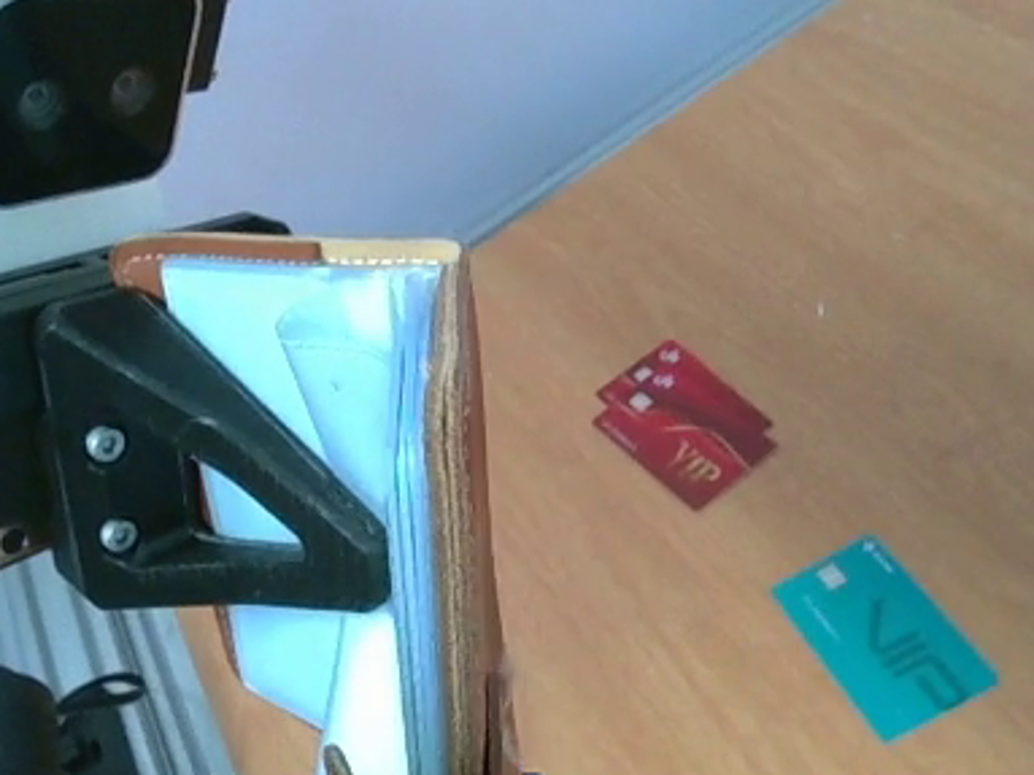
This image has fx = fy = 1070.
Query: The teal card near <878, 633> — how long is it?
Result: 8.1 cm
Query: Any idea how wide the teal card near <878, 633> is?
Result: 5.3 cm
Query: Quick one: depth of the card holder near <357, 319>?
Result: 16.4 cm
